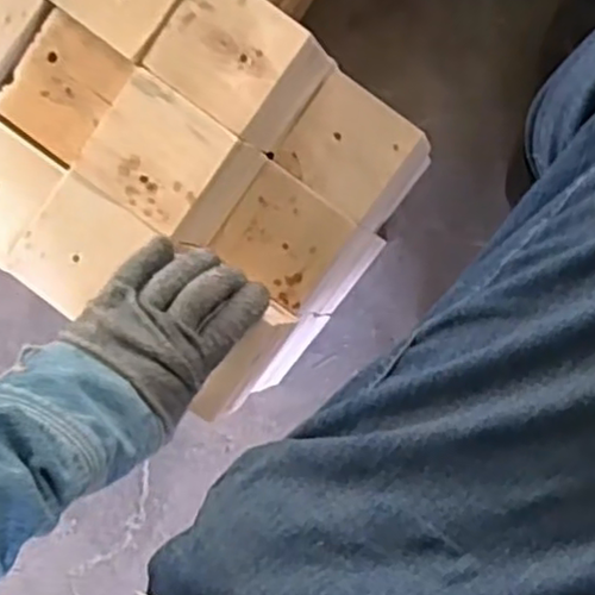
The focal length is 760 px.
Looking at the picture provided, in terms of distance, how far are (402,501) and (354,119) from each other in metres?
0.415

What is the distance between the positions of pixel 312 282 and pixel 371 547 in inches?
14.44

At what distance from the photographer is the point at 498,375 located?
28.3 cm

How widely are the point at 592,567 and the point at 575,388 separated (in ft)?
0.234

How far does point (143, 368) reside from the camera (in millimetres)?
526

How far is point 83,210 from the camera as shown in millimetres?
613

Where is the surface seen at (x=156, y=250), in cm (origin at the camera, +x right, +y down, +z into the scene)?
(-9.7, -3.3, 57.3)

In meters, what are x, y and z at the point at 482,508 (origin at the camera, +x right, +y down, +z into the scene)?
(0.072, 0.082, 0.285)

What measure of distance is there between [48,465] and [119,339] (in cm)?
10.6

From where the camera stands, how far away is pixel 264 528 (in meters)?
0.323

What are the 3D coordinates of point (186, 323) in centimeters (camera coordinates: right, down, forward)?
(-7.3, 1.8, 54.2)

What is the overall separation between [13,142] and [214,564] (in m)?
0.412

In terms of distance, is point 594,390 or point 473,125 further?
point 473,125

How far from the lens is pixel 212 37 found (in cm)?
59.1

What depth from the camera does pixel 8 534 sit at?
0.436 meters

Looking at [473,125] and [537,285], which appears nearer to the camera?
[537,285]

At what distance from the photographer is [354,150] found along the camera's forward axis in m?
0.642

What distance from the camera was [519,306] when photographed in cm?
28.9

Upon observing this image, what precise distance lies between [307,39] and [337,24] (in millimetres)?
238

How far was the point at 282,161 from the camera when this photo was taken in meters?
0.656
